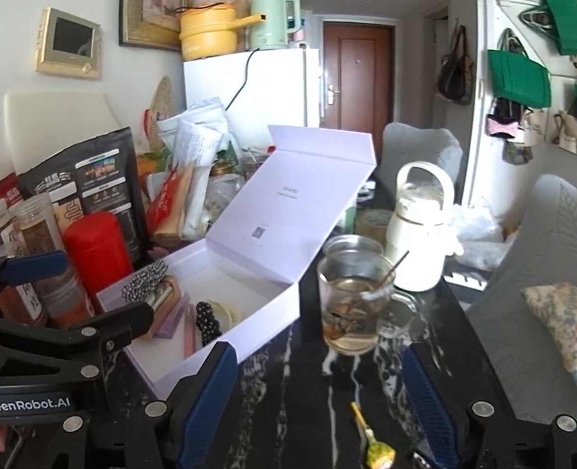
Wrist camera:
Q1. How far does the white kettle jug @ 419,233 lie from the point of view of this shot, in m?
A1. 0.408

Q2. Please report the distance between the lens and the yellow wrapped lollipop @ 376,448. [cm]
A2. 22.1

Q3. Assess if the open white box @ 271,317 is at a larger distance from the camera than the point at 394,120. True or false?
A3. False.

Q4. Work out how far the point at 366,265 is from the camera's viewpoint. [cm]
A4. 36.3

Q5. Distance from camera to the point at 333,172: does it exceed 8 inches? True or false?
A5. True.

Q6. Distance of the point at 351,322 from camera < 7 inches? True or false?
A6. False.

